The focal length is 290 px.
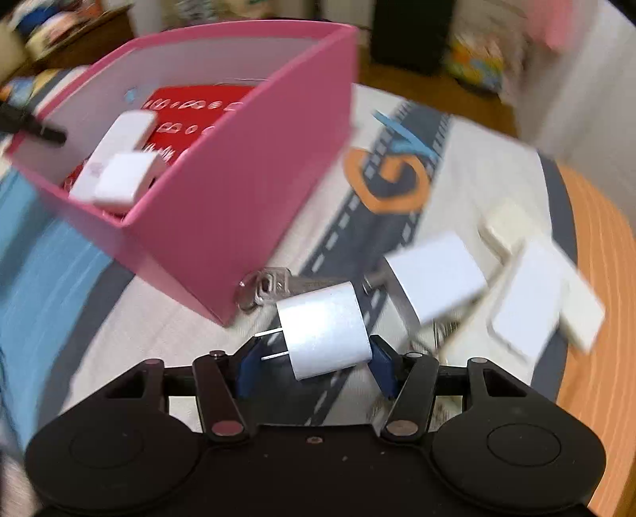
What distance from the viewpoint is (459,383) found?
85 millimetres

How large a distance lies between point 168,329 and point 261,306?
0.066m

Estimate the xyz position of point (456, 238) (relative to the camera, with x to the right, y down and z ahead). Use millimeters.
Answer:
(95, -26, 181)

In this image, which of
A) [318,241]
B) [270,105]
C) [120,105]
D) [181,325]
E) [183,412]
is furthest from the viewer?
[120,105]

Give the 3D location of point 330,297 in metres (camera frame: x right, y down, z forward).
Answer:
(0.007, 0.009, 0.136)

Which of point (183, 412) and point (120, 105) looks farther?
point (120, 105)

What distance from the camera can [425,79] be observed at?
1104mm

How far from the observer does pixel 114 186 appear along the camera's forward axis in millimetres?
192

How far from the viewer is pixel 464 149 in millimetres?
254

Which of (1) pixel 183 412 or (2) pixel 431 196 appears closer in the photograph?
(1) pixel 183 412

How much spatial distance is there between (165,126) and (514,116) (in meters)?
1.486

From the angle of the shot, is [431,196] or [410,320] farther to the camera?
[431,196]

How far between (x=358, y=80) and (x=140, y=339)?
129.9 cm

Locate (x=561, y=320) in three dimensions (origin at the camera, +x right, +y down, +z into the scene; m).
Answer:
(0.185, 0.032, 0.163)

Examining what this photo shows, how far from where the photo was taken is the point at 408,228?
0.690 ft

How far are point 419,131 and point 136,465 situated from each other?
0.323 meters

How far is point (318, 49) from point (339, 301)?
0.453ft

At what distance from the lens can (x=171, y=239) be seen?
0.103m

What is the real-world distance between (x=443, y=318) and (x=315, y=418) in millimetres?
103

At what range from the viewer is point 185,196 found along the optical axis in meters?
0.100

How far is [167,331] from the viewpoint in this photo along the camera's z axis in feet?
0.592

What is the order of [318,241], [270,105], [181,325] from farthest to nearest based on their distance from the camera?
[318,241] > [181,325] > [270,105]

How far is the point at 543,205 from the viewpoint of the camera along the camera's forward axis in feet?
0.723
